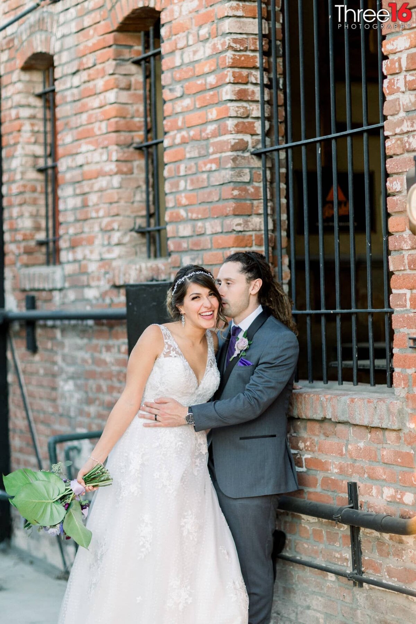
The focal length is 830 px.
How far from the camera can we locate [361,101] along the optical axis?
307 inches

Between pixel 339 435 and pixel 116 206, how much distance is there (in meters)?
2.64

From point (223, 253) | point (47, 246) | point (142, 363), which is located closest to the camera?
point (142, 363)

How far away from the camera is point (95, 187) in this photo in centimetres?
611

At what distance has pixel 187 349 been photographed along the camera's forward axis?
13.5ft

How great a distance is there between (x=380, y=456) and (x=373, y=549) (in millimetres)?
449

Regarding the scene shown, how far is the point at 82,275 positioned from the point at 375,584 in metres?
3.39

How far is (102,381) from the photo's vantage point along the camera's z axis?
241 inches

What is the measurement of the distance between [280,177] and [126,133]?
1624 mm

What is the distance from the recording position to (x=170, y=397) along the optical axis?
4059 millimetres

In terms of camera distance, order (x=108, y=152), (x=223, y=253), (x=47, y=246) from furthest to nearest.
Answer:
(x=47, y=246) → (x=108, y=152) → (x=223, y=253)

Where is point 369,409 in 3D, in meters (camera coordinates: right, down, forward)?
(0.75, 0.45, 3.86)

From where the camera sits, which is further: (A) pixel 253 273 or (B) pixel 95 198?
(B) pixel 95 198

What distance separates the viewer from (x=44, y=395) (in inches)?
274

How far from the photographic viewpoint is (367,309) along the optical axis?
402cm

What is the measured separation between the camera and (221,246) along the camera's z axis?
4750 millimetres

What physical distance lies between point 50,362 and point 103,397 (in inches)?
37.7

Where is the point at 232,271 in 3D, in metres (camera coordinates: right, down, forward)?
(0.12, -0.20, 4.11)

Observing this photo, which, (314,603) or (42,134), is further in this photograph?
(42,134)

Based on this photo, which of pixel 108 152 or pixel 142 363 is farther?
pixel 108 152

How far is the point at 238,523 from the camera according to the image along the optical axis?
13.2 feet

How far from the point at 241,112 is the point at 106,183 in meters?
1.63

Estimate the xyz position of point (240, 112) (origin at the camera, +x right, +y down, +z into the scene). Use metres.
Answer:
(0.18, -1.13, 4.66)
